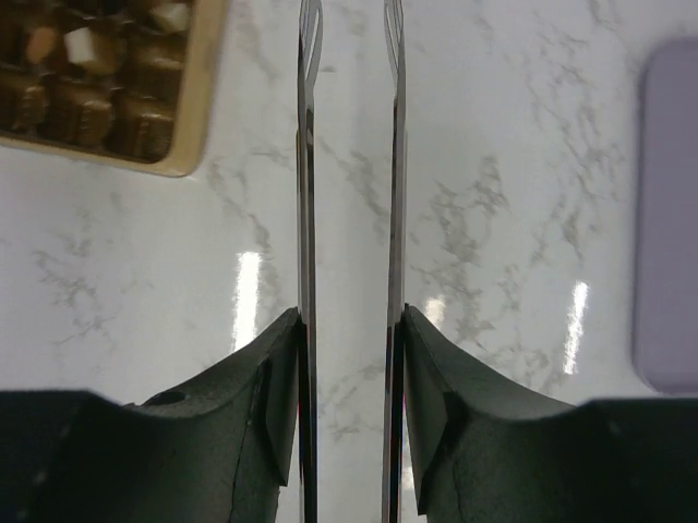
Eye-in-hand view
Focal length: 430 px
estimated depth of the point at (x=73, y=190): 0.331 meters
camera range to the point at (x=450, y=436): 0.071 meters
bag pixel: not visible
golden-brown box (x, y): (x=187, y=121)
